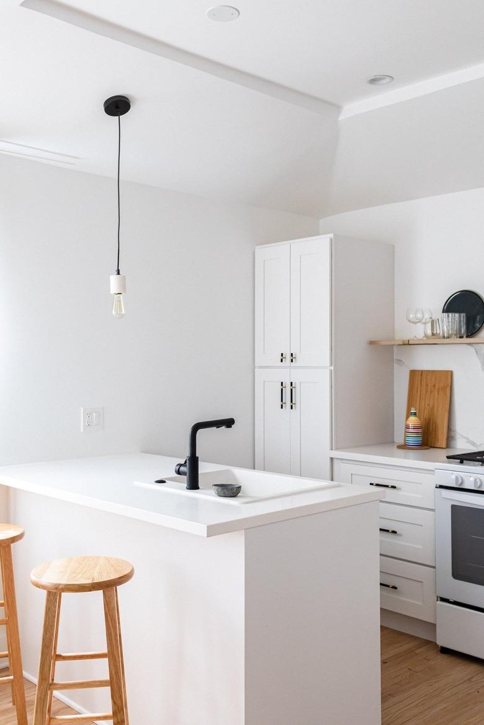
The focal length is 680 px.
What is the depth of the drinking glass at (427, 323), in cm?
383.6
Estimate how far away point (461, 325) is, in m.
3.688
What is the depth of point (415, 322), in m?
3.805
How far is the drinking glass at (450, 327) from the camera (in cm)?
369.9
